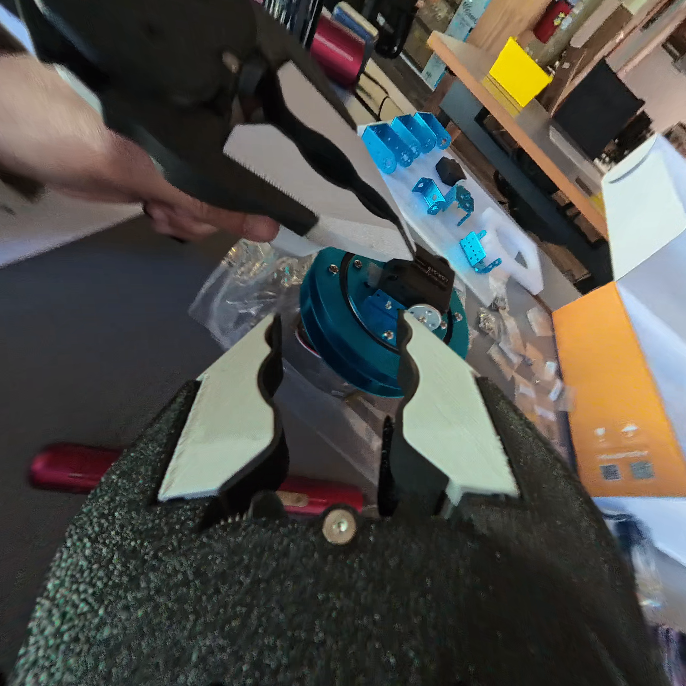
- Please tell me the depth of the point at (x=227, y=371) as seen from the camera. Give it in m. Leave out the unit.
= 0.094
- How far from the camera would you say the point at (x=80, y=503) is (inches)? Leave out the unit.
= 5.4
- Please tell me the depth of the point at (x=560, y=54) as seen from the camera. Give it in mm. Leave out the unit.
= 3189
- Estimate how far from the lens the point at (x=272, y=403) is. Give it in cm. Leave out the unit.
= 8.2
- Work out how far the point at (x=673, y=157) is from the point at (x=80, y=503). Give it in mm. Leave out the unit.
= 867
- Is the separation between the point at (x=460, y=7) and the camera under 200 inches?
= yes
